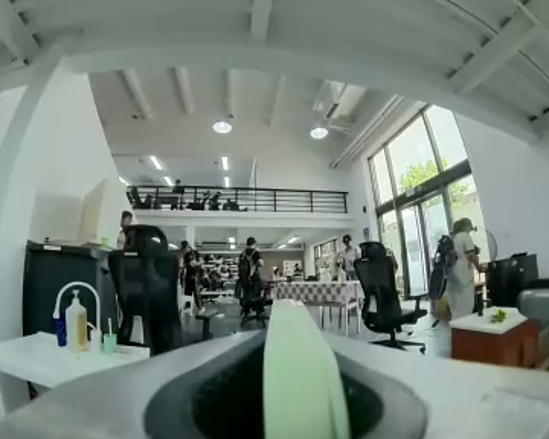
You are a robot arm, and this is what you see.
Prompt: Range to the surface at (287, 287)?
Response: 317 centimetres

Prompt: Range to the surface at (243, 134)?
Response: 660 centimetres

Prompt: Range to the surface at (205, 16)?
Response: 120 centimetres

Prompt: Range to the surface at (179, 3)?
Response: 108 centimetres

